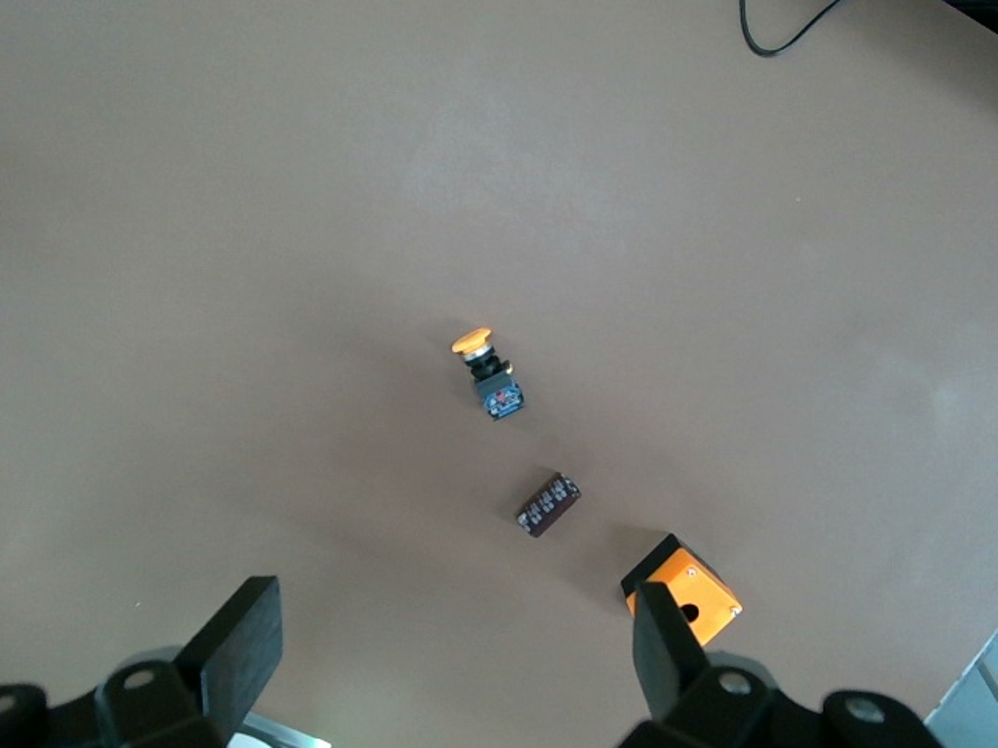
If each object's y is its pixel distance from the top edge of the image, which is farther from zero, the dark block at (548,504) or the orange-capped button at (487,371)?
the dark block
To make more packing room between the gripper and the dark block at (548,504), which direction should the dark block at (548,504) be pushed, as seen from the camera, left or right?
right
